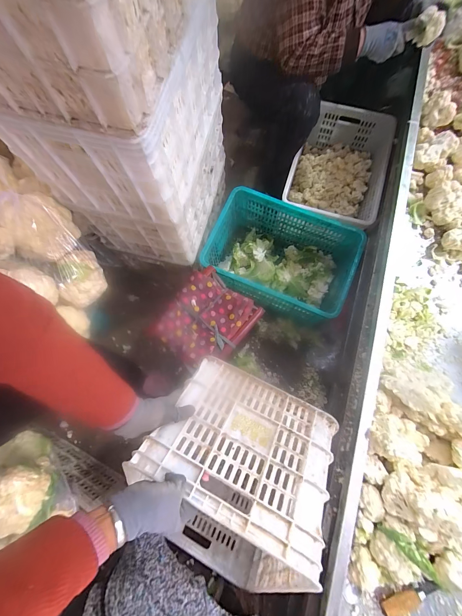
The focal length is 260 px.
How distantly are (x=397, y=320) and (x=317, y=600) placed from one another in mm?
692

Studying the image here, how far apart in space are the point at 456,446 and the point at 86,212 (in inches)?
42.88

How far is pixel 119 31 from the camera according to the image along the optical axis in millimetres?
333

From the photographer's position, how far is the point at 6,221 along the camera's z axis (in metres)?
0.610

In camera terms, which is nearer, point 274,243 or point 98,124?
point 98,124

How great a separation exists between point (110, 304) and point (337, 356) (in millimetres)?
939

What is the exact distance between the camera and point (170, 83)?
476mm

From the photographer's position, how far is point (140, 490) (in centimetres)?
36.0

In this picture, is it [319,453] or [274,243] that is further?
[274,243]

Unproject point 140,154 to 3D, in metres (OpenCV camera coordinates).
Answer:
(-0.159, -0.271, 0.461)

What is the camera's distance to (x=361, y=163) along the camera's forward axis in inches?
45.21

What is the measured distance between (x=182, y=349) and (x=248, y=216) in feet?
2.095

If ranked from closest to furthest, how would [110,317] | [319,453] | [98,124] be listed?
[98,124] → [319,453] → [110,317]

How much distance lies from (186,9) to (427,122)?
0.830 m

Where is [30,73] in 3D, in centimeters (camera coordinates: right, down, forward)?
(-28.8, -33.7, 37.5)

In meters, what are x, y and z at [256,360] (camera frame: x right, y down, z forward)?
(0.106, 0.222, 1.107)

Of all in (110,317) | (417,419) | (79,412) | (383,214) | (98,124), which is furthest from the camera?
(110,317)

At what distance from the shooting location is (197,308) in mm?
837

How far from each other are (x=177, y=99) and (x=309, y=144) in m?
0.955

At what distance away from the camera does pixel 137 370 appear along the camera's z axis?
42.81 inches

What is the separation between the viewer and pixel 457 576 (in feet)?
1.846

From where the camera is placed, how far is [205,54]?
0.615 m

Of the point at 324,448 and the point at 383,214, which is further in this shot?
the point at 383,214
